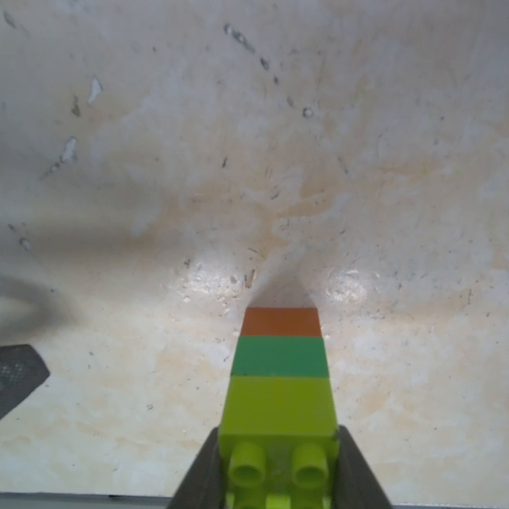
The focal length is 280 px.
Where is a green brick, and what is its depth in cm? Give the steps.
Location: (268, 356)
Opposite edges: (234, 355), (325, 357)
Size in pixels = √((325 - 234)² + (357 - 355)²) = 91 px
Actual size ≈ 2.8 cm
Depth = focal length × actual size / size in pixels = 280 × 2.8 / 91 = 8.6 cm
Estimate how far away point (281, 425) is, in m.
0.07
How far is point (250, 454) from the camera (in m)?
0.07
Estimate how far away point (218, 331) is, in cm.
11.9
